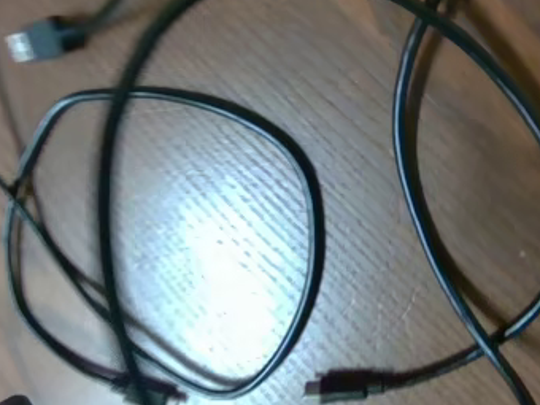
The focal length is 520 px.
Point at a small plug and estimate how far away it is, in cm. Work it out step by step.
Position in the image: (342, 385)
Opposite edges: (305, 386), (386, 386)
Size in the image = 386 - 305 = 81 px
Actual size: about 3.4 cm
Distance from the camera = focal length * actual size / size in the image = 520 * 3.4 / 81 = 21.8 cm
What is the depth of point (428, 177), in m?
0.181
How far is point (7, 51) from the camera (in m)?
0.235
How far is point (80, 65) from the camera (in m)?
0.222
